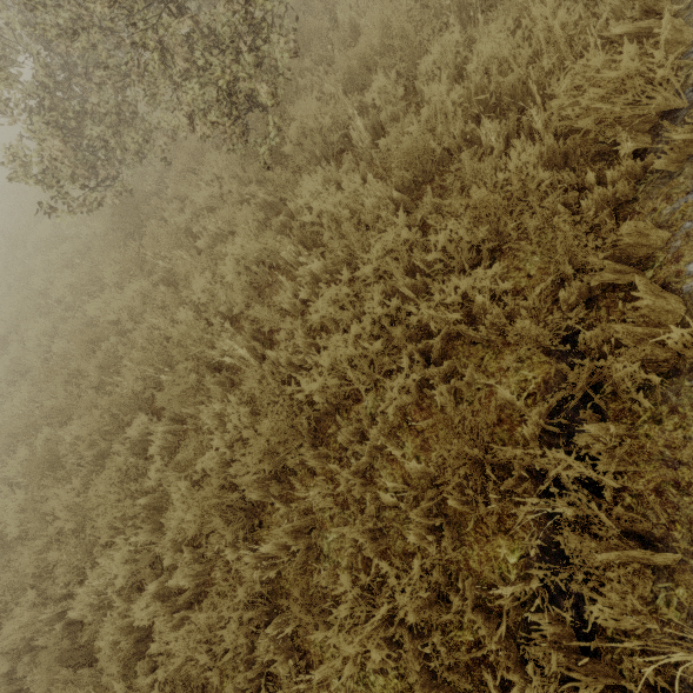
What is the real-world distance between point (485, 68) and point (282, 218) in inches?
103

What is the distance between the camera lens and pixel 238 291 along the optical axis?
429 centimetres

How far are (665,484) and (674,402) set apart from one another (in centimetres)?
46

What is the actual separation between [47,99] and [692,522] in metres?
8.13

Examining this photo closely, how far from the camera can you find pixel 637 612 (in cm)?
200

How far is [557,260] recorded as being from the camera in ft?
9.45

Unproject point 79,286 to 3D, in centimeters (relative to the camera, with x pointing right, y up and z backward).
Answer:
(-495, 110, -689)

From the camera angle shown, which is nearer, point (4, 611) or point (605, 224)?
point (605, 224)

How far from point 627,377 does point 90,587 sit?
5.28 meters

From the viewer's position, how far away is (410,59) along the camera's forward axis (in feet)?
14.3

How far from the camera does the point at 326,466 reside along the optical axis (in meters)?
3.35

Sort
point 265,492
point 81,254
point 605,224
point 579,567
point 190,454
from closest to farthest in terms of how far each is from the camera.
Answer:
point 579,567 < point 605,224 < point 265,492 < point 190,454 < point 81,254

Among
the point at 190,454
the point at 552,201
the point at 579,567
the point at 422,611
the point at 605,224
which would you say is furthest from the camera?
the point at 190,454

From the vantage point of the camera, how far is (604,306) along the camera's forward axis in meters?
2.72

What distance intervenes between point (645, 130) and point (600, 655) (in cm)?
350

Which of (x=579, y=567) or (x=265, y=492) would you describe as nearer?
(x=579, y=567)

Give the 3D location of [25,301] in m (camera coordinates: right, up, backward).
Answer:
(-7.03, 0.97, -8.11)

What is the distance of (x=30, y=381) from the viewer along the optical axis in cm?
712

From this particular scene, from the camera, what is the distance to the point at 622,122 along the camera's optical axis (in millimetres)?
2830

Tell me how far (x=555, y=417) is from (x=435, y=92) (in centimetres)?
297

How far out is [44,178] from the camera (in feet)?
17.8

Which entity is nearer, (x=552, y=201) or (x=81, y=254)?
(x=552, y=201)

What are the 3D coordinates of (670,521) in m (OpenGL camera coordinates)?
(1.73, -0.94, -2.04)
